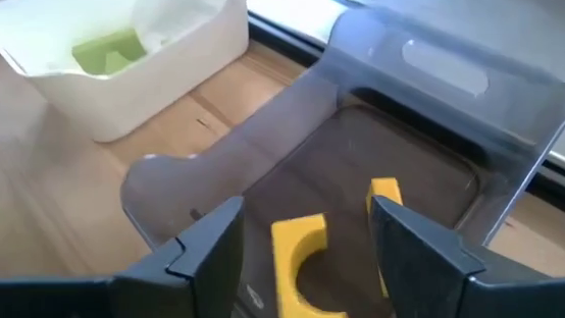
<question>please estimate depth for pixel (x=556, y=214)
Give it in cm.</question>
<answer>approximately 21.2 cm</answer>
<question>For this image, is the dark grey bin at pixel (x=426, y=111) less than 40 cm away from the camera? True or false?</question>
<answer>true</answer>
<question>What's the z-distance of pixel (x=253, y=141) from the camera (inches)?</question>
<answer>approximately 8.6 in</answer>
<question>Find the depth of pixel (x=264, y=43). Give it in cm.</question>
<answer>approximately 33.9 cm</answer>
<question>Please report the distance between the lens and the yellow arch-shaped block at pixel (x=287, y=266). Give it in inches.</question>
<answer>approximately 6.7 in</answer>
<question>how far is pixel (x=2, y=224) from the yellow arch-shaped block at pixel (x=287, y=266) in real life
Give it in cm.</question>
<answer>approximately 22.4 cm</answer>
